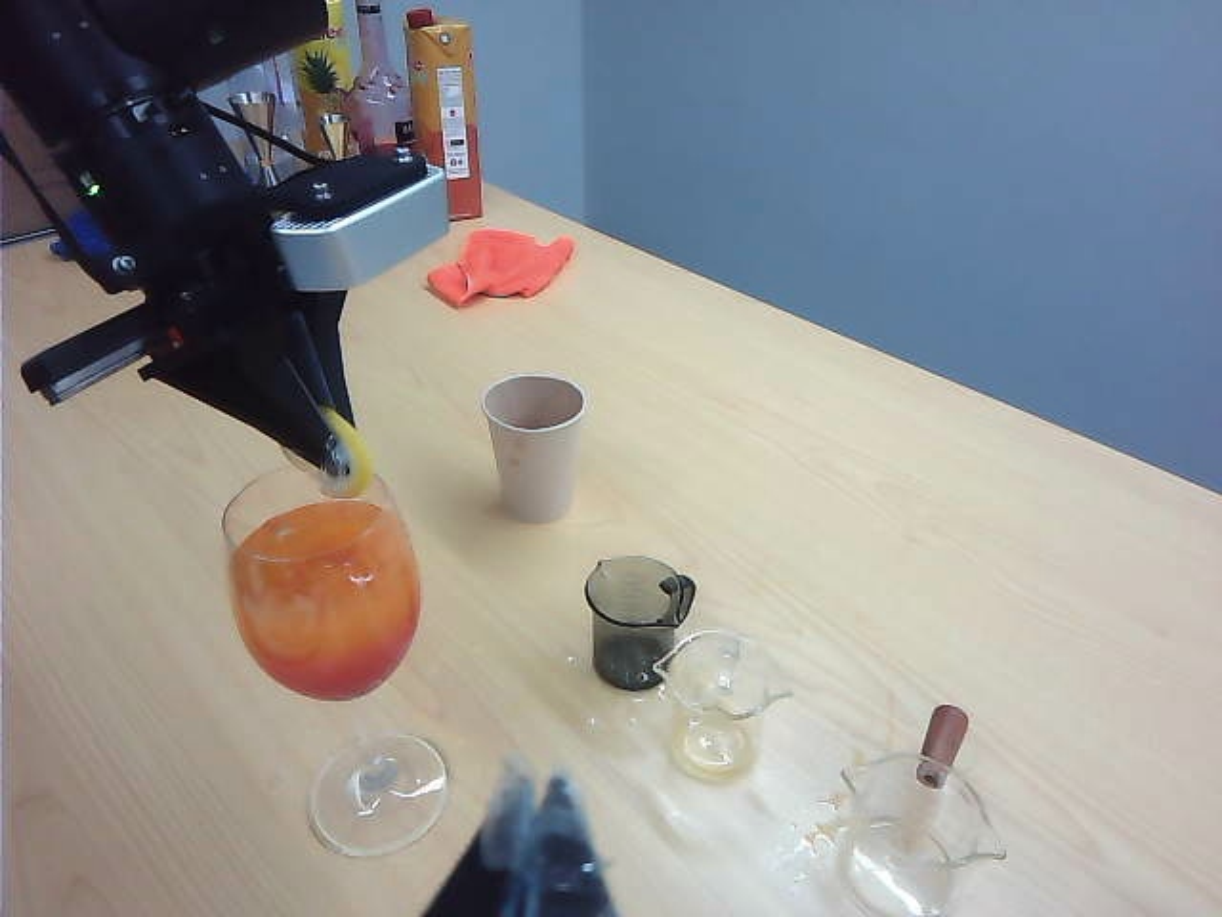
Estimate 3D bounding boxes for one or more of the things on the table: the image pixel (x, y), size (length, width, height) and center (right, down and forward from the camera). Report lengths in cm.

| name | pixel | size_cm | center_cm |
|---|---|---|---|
| black measuring cup | [636, 604] | [6.4, 5.8, 6.3] | [1.9, 10.2, 53.4] |

